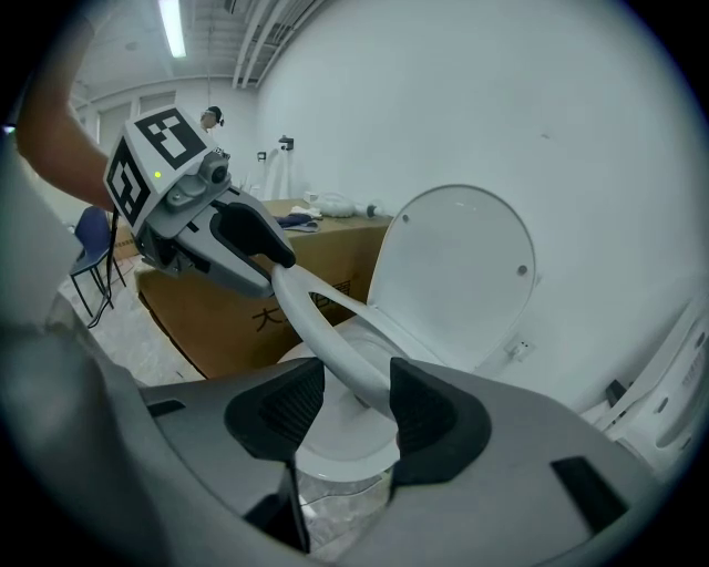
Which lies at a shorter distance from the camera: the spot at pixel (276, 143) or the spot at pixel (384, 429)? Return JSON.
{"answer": "spot at pixel (384, 429)"}
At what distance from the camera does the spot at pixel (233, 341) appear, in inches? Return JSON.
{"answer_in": 16.0}
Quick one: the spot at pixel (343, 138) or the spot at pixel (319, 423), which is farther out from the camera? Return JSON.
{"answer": "spot at pixel (343, 138)"}
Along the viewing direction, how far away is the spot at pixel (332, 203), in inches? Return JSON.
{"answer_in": 24.3}
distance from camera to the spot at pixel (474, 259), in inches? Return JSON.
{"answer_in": 11.6}
